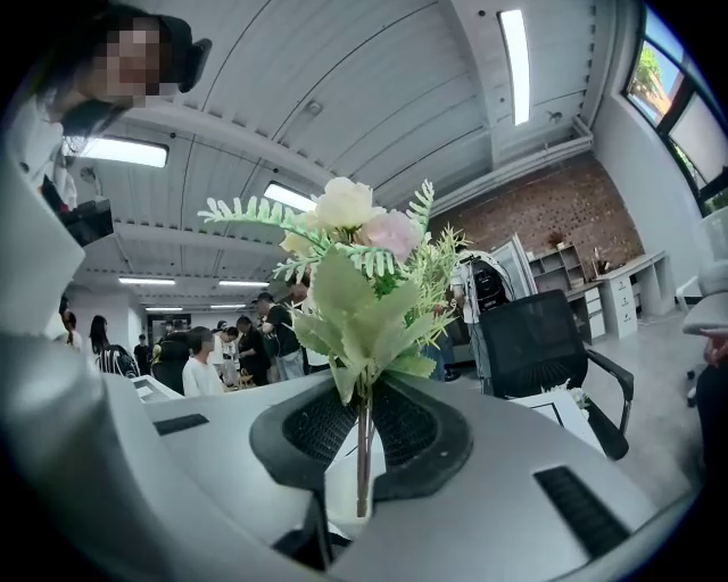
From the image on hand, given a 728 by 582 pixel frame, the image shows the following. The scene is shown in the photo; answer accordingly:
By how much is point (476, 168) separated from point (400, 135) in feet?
4.735

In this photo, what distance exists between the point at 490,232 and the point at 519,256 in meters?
1.119

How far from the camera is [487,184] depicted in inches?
76.10

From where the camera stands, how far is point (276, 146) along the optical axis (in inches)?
50.35

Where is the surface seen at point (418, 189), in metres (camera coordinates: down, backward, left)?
(-1.524, -2.464, -0.828)

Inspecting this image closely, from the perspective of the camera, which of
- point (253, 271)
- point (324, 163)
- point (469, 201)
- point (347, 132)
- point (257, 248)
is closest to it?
point (347, 132)

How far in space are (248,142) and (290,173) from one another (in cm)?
63.1

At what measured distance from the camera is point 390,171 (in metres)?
2.019

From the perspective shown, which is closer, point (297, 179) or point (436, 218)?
point (297, 179)

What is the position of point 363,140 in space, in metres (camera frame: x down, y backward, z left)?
(-1.527, -1.500, 0.024)

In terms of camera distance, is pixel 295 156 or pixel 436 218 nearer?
pixel 295 156

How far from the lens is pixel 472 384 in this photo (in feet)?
5.274

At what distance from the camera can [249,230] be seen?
2441 millimetres

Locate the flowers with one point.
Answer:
(366, 256)

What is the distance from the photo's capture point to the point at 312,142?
54.94 inches

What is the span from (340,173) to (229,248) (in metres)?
2.313

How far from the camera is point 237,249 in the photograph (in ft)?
8.708

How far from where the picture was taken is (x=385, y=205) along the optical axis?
2751 mm
